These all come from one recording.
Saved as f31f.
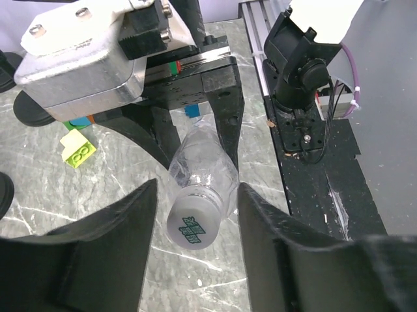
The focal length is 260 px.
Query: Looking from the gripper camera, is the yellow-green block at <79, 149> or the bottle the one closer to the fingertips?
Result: The bottle
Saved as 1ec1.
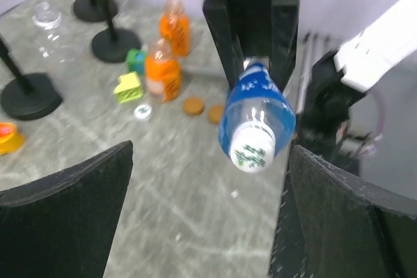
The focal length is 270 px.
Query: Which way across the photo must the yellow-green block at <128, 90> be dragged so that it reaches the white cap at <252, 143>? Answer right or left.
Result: Right
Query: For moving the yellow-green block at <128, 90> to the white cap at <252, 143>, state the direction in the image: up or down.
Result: Down
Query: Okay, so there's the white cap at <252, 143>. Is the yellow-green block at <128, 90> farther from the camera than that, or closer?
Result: Farther
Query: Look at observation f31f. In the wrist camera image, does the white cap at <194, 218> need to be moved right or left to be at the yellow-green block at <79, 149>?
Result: Left
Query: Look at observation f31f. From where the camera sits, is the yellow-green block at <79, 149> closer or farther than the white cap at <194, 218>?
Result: Farther
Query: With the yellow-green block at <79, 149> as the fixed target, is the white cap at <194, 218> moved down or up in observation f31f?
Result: Up
